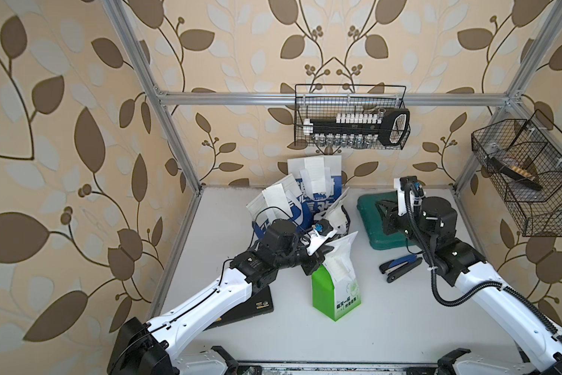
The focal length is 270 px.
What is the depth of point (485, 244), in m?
1.096
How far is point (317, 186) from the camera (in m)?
1.019
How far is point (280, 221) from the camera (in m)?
0.621
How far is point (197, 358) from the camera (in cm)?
57.1
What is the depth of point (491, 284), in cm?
48.3
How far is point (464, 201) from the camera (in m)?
1.225
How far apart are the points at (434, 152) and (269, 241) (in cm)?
85.5
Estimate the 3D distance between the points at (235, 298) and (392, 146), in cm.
68.0
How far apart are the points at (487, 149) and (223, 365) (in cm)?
97.9
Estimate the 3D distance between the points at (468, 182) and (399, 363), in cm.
83.4
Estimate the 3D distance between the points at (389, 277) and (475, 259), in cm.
40.6
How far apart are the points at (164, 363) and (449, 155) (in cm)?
116.2
